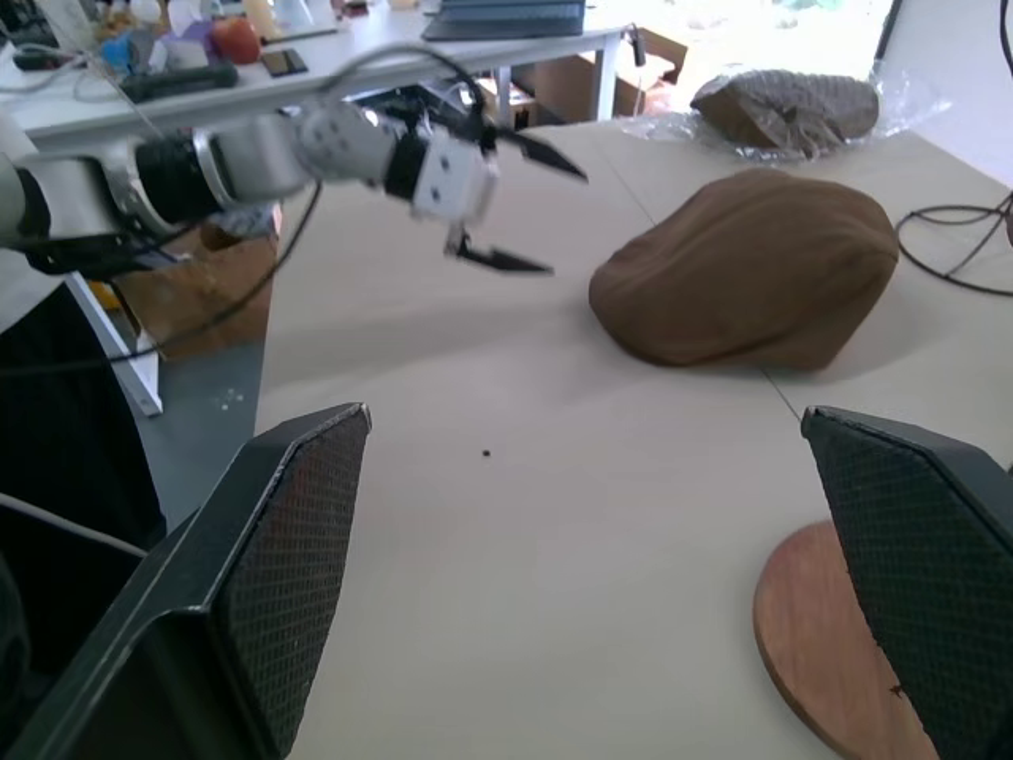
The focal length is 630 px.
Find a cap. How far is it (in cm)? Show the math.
Pixel: (744, 269)
Edges: (604, 263), (892, 274)
Span in pixels = √((892 - 604)² + (274 - 263)²) = 288 px
Real span ≈ 22.1 cm
Depth = focal length · real span / span in pixels = 630 · 22.1 / 288 = 48.3 cm
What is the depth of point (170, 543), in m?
0.062
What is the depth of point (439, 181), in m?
0.421
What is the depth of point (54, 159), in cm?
38.1
